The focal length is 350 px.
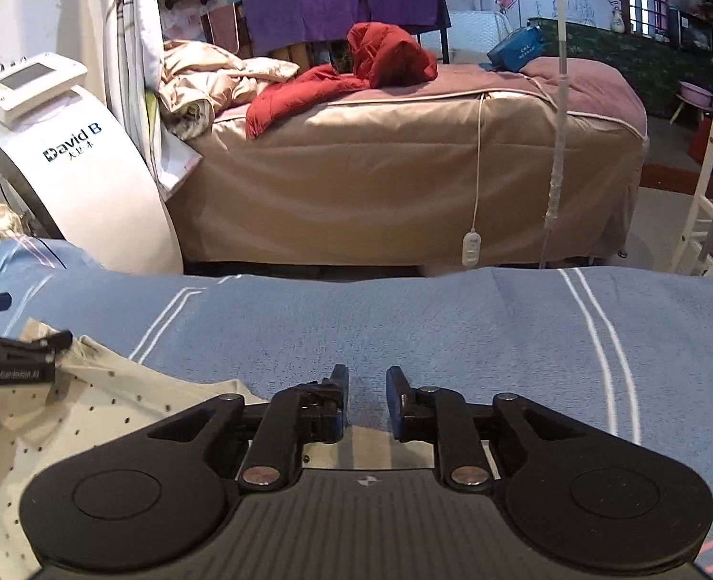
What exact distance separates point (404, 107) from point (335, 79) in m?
0.272

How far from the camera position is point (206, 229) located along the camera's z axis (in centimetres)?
110.1

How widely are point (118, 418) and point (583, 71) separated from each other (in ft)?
3.776

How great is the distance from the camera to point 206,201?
3.401ft

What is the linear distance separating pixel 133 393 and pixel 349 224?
832mm

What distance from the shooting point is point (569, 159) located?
717 millimetres

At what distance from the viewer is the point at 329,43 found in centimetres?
153.2

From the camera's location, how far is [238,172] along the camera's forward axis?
95.2 centimetres

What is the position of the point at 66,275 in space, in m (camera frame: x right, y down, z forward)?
(-0.400, -0.018, 0.366)

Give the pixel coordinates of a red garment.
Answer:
(357, 79)

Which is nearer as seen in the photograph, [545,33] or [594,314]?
[594,314]

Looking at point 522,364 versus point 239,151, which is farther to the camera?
point 239,151

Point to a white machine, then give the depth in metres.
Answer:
(81, 165), 0.642 metres

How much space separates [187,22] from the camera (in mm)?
1287

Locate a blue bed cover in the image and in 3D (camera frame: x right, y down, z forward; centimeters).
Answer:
(462, 318), at (6.8, 1.8, 22.2)

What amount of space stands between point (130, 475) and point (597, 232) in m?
1.150

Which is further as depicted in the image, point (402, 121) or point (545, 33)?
point (545, 33)

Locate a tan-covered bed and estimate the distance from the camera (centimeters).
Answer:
(391, 180), 86.9 centimeters

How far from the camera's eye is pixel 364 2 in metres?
1.294

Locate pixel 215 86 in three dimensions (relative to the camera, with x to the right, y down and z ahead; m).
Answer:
(-0.426, -0.602, 0.870)

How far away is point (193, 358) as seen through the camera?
23.7cm
